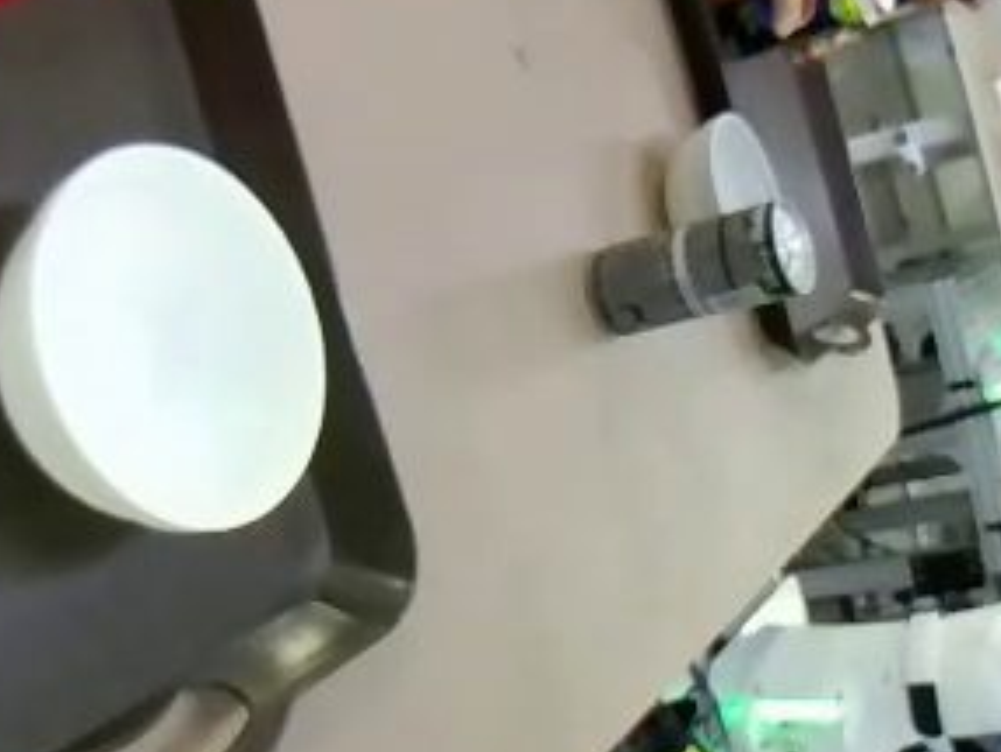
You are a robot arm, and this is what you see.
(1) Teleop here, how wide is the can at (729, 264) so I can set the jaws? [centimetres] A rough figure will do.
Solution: 5 cm
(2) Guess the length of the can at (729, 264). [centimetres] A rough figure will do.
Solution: 12 cm
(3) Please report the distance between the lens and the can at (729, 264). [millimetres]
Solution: 635 mm
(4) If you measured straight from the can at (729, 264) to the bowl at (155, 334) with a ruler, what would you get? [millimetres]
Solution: 368 mm
